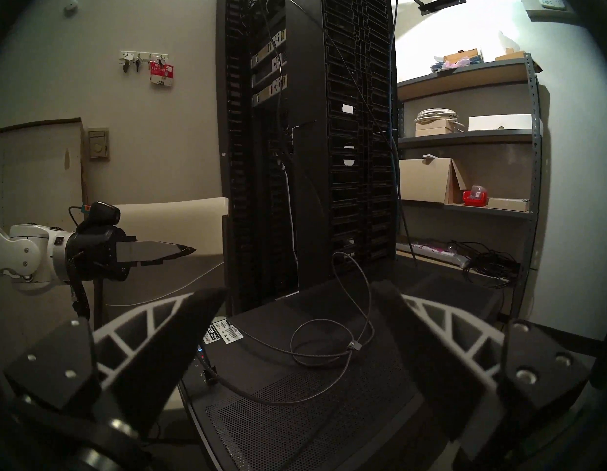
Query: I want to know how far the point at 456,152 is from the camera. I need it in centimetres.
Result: 138.3cm
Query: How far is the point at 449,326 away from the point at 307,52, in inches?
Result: 26.2in
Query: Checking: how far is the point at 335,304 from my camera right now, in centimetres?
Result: 48.8cm
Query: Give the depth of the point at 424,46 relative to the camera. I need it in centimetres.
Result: 138.2cm
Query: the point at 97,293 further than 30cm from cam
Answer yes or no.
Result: yes
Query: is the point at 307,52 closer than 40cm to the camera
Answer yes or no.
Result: no
